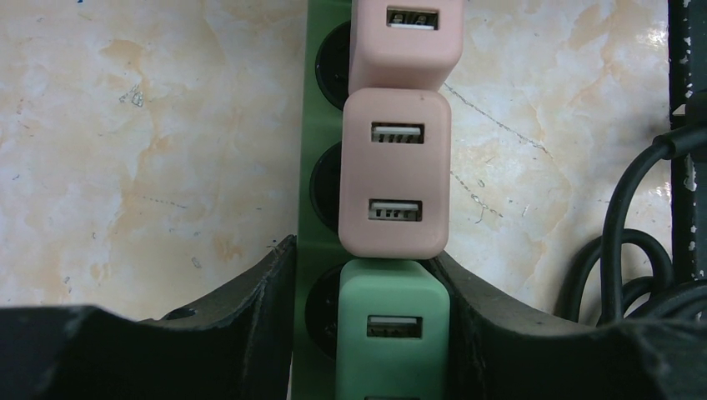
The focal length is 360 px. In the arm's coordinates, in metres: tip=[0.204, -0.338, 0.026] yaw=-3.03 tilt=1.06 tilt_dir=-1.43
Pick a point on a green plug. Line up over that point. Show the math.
Green plug: at (392, 328)
Going straight down, the gripper lands at: (359, 246)
Gap right in the image ≈ 0.011 m
Gap up in the image ≈ -0.022 m
Image right, in the arm's axes = (cos(yaw), sin(yaw)) = (cos(-3.03), sin(-3.03)) = (-0.994, -0.111)
Image up, in the arm's axes = (-sin(yaw), cos(yaw)) = (0.111, -0.994)
Move = gap right * image right + gap up * image up = 0.011 * (-0.994, -0.111) + (-0.022) * (0.111, -0.994) = (-0.013, 0.021) m
New position = tip + move = (0.204, -0.338) + (-0.013, 0.021) = (0.191, -0.317) m
Distance to move = sqrt((-0.013)^2 + 0.021^2) = 0.025 m
Lined up already (within 0.02 m)? 0.025 >= 0.02, so no
